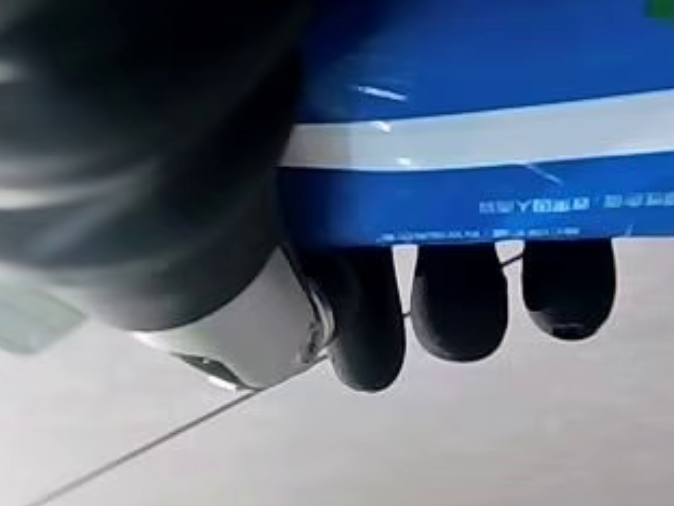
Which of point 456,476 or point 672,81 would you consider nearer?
point 672,81

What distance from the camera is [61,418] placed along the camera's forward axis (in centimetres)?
69.2

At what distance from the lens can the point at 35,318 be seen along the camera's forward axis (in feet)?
1.900

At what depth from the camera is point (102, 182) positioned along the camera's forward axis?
69 millimetres

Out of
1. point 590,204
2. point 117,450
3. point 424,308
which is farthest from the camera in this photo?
point 117,450

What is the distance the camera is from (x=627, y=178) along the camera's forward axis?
0.080m

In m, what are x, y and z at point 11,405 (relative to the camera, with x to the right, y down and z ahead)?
(-0.311, 0.148, 0.678)

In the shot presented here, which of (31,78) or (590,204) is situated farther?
(590,204)

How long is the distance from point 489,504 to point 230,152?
860 mm

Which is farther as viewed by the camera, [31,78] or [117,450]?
[117,450]

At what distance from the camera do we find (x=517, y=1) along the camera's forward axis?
7.6 cm

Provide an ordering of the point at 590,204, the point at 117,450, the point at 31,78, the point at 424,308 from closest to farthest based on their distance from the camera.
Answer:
1. the point at 31,78
2. the point at 590,204
3. the point at 424,308
4. the point at 117,450

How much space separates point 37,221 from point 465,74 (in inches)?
1.94

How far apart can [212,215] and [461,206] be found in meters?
0.032

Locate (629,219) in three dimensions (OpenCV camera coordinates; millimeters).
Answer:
(36, -4, 82)

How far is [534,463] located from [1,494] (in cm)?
62.2

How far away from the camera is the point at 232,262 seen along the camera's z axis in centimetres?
8.5

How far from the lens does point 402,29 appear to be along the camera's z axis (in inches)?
3.18

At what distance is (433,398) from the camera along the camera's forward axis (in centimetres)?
67.7

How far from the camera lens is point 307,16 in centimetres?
8.0

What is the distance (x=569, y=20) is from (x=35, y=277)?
66mm

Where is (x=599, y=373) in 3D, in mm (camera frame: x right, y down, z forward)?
(263, 120, 655)
